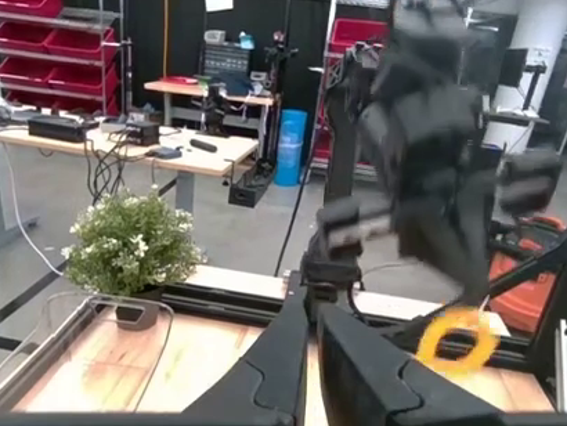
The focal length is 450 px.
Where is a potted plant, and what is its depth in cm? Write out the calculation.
Position in the image: (134, 253)
Edges: (78, 237), (199, 251)
Size in the image = sqrt((199 - 78)^2 + (251 - 237)^2) = 122 px
True size ≈ 17.4 cm
Depth = focal length * true size / size in the image = 450 * 17.4 / 122 = 64.2 cm
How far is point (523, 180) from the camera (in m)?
0.336
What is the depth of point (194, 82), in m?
4.277
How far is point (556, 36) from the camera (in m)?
4.241
